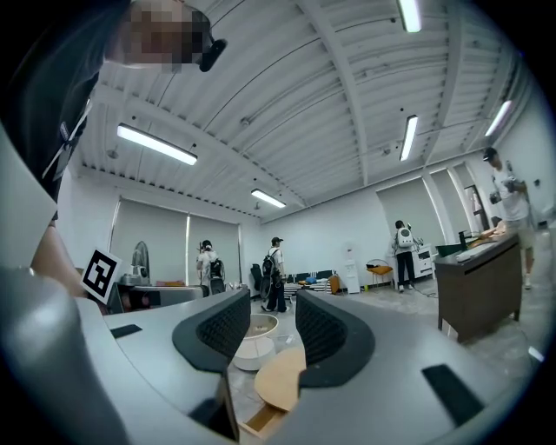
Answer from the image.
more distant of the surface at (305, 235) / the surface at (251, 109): the surface at (305, 235)
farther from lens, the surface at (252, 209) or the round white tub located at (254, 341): the surface at (252, 209)
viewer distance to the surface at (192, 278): 9.0 feet
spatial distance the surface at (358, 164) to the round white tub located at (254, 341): 11.5 feet
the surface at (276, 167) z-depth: 8.1 feet
